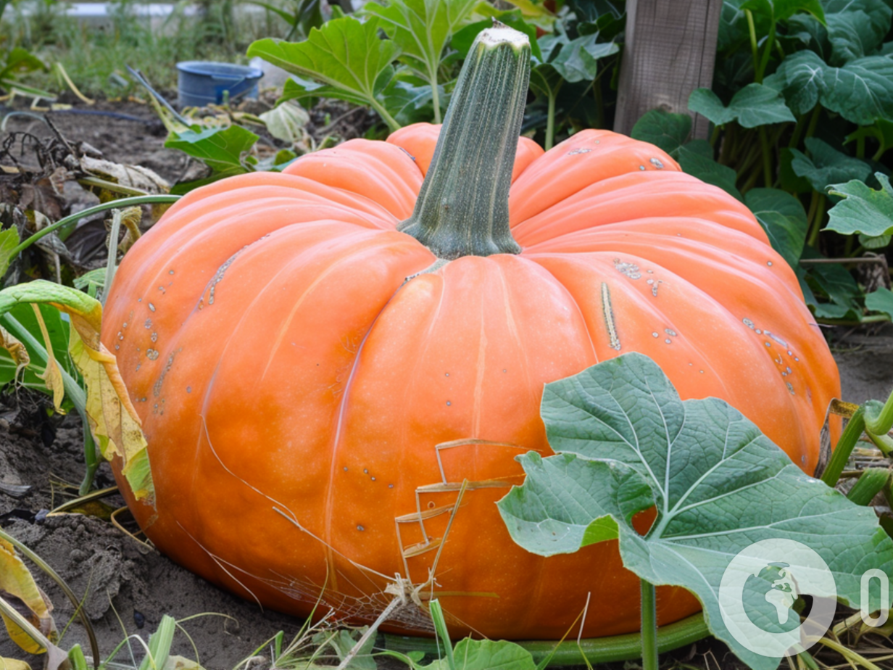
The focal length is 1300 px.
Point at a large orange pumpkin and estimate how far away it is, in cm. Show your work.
Position in the image: (432, 361)
Endpoints: (145, 429), (793, 277)
Size in the image = √((793 − 145)² + (429 − 277)²) = 666 px
Real size ≈ 58.0 cm
Distance = focal length × real size ÷ size in the image = 1300 × 58.0 ÷ 666 = 113.2 cm
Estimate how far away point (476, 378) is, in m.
1.067
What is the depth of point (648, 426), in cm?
100.3
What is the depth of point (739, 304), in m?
1.196
